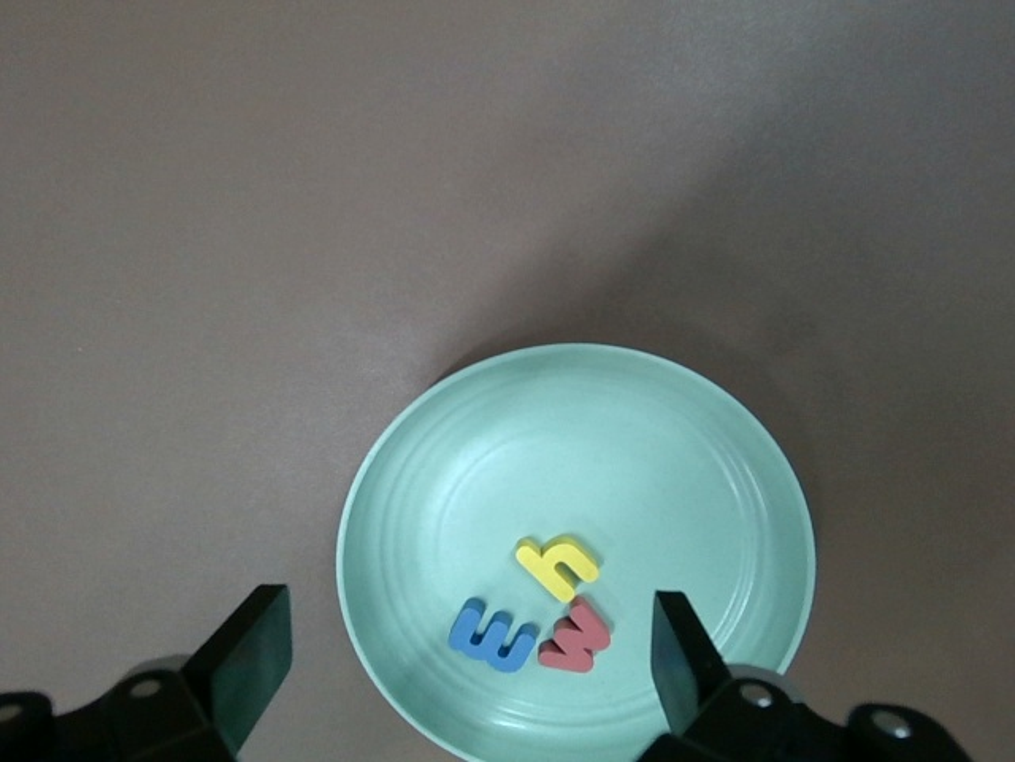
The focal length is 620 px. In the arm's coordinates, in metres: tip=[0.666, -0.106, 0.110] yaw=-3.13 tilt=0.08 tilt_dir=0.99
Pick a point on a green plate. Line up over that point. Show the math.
Green plate: pixel (608, 445)
Spot straight below the gripper: (500, 490)
Gap right in the picture ~ 0.048 m
Gap up in the picture ~ 0.021 m
Picture right, in the arm's axes = (cos(yaw), sin(yaw)) = (cos(-3.13), sin(-3.13)) = (-1.000, -0.012)
Picture up, in the arm's axes = (-sin(yaw), cos(yaw)) = (0.012, -1.000)
Move = gap right * picture right + gap up * picture up = 0.048 * (-1.000, -0.012) + 0.021 * (0.012, -1.000) = (-0.048, -0.022) m
Goal = tip + move = (0.666, -0.106) + (-0.048, -0.022) = (0.618, -0.128) m
Length of the move = sqrt((-0.048)**2 + (-0.022)**2) = 0.053 m
Lined up already (within 0.02 m)? 0.053 >= 0.02, so no
